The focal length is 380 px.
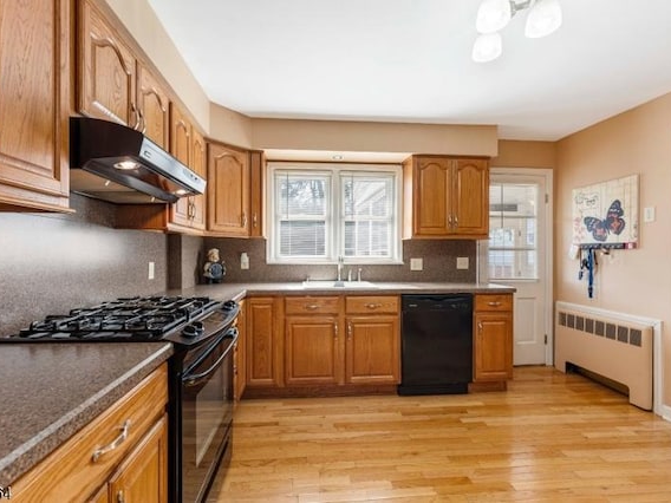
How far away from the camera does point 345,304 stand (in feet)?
10.3

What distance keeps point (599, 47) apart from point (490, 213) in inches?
75.9

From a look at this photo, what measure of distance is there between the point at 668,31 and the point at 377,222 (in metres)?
2.42

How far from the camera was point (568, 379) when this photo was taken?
3.64m

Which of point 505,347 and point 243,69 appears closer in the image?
point 243,69

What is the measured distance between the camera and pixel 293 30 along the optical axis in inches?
80.5

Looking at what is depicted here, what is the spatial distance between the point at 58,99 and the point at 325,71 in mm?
1731

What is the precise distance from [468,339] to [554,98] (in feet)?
6.69

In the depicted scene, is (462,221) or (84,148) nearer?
(84,148)

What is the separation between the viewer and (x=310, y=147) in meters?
3.38

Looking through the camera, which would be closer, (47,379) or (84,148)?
(47,379)

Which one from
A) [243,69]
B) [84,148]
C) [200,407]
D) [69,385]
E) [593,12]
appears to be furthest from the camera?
[243,69]

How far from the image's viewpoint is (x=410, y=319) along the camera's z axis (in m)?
3.19

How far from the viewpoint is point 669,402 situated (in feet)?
9.32

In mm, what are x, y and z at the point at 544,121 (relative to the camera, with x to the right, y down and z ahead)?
(1883, -1181, 3469)

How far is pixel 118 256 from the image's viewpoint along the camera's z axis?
220 cm

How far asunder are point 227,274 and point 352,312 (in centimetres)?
130

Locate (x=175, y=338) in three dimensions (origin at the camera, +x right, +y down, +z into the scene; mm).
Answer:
(-577, 312, 1346)

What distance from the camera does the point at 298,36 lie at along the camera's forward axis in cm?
210

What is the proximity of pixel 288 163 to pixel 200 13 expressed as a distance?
1.90m

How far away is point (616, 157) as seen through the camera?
10.9 feet

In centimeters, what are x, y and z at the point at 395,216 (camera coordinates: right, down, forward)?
(60, -35, 386)

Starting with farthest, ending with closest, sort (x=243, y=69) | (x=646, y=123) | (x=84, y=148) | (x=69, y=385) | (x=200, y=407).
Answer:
1. (x=646, y=123)
2. (x=243, y=69)
3. (x=200, y=407)
4. (x=84, y=148)
5. (x=69, y=385)
